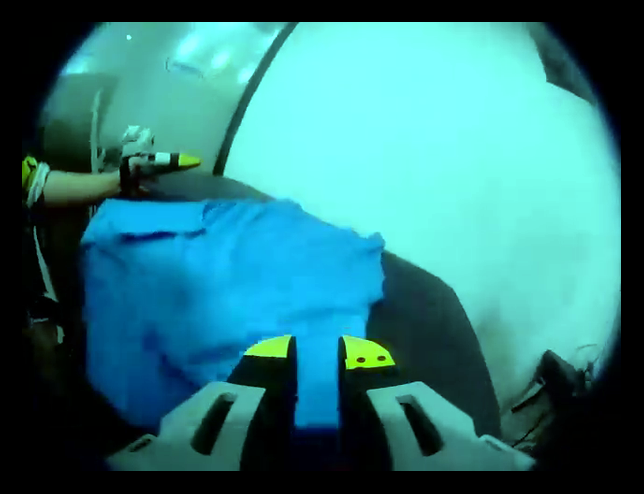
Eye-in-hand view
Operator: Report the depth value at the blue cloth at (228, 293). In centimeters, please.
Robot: ~17.1cm
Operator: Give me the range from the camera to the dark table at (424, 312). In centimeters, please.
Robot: ~29.4cm
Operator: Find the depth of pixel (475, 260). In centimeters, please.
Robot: ~49.9cm
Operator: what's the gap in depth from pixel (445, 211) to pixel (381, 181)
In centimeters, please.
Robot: ~8.8cm
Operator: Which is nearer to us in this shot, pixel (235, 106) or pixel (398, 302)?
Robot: pixel (398, 302)
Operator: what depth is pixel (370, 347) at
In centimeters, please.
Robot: ~9.2cm
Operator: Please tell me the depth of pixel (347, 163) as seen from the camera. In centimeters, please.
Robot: ~67.2cm
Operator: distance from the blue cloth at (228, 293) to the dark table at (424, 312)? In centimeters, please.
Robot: ~30.5cm
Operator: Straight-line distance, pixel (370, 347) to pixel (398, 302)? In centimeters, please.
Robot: ~23.7cm
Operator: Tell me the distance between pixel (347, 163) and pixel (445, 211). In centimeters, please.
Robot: ~38.1cm
